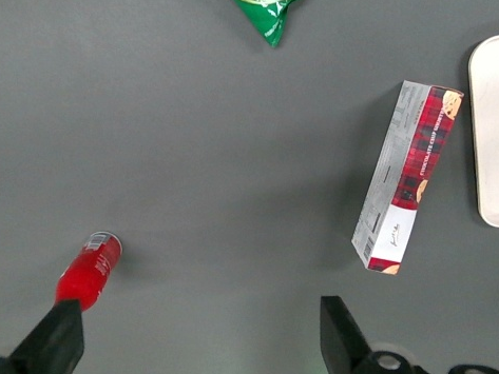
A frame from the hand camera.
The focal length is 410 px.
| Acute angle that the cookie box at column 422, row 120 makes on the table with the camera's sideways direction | 76° |
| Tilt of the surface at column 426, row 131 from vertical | 87° |
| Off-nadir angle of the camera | 19° |
